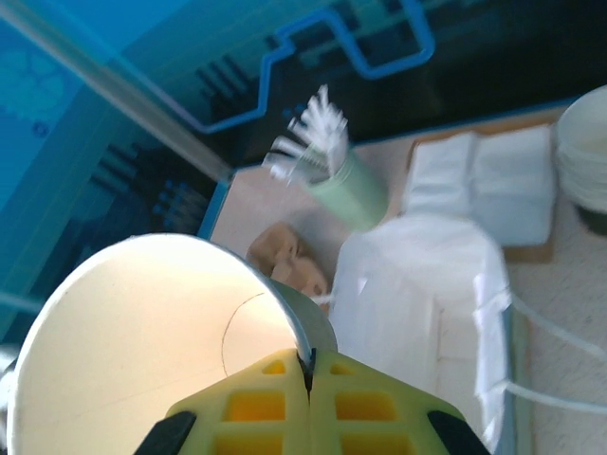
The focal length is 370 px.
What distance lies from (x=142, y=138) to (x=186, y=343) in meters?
0.887

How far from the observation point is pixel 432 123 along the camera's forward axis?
72.0 centimetres

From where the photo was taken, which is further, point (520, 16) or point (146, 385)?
point (520, 16)

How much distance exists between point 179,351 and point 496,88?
25.81 inches

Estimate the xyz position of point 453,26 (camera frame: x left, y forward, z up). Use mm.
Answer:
(-219, 540, 302)

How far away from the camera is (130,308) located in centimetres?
12.5

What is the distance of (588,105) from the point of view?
36.4 cm

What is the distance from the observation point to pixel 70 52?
2.563ft

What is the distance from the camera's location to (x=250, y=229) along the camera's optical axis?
0.896m

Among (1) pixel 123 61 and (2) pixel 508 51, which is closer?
(2) pixel 508 51

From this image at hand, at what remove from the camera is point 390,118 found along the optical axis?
2.430ft

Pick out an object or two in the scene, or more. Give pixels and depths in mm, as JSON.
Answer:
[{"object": "cup", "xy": [143, 332], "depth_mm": 135}]

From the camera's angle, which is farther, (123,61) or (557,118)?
(123,61)

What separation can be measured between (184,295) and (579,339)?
0.485 meters

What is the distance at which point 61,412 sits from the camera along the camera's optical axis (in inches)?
4.29

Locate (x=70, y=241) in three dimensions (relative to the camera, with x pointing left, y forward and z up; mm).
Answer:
(502, 788, -21)

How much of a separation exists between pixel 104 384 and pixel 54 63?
895 mm

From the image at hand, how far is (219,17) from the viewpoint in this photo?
0.637 m
